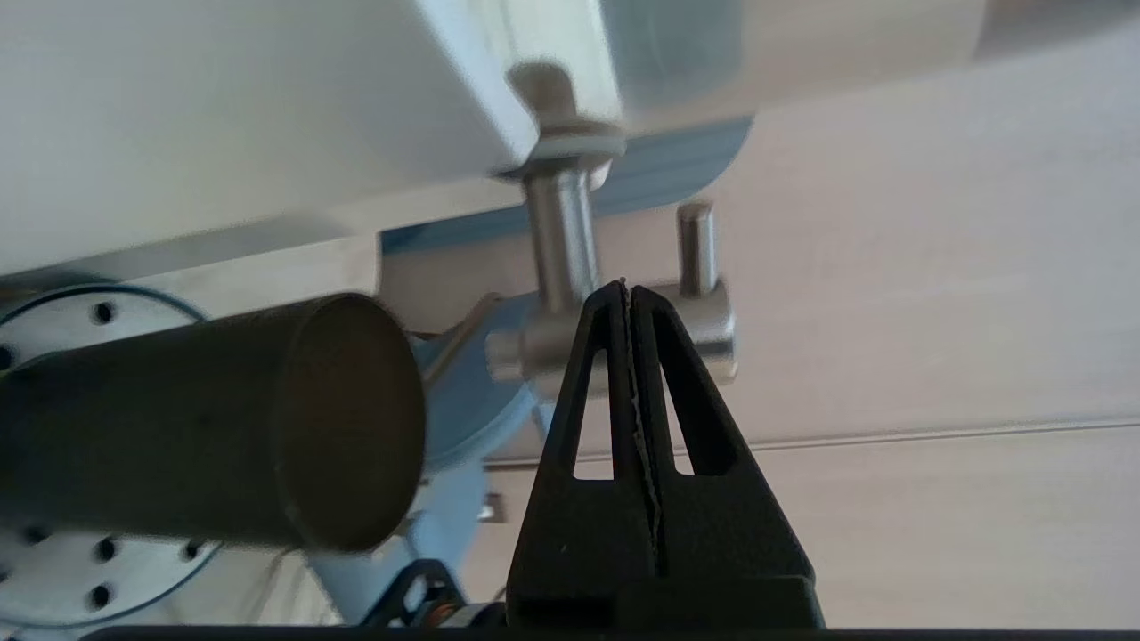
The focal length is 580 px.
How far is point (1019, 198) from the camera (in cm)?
88.9
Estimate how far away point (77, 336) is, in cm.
21.4
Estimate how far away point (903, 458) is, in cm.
106.7
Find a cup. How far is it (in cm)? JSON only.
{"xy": [223, 418], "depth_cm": 15.4}
